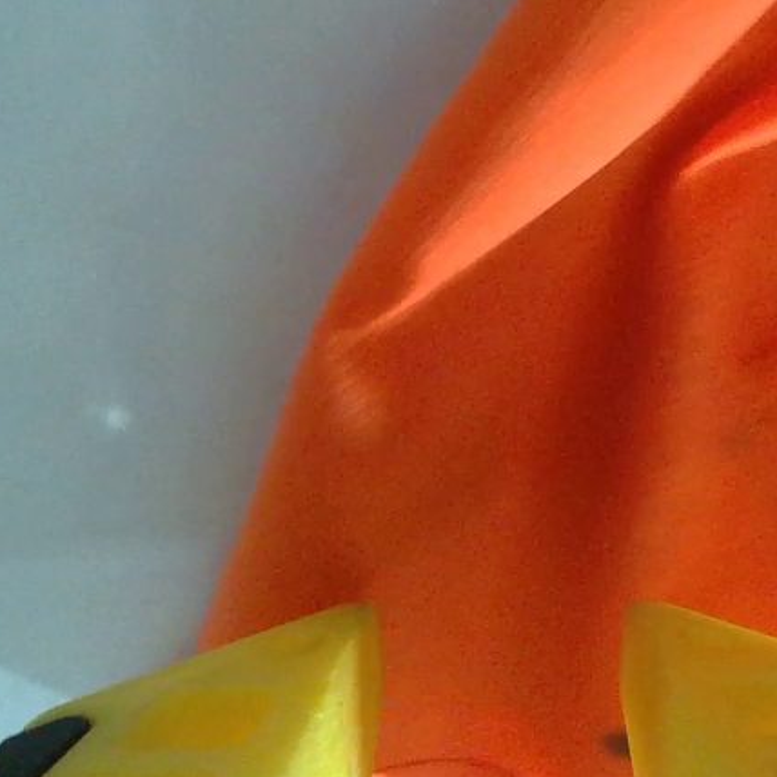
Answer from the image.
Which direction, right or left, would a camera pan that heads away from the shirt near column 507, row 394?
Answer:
left
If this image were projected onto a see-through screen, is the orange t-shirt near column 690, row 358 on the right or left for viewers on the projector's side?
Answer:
right
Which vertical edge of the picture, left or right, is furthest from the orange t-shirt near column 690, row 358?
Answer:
left
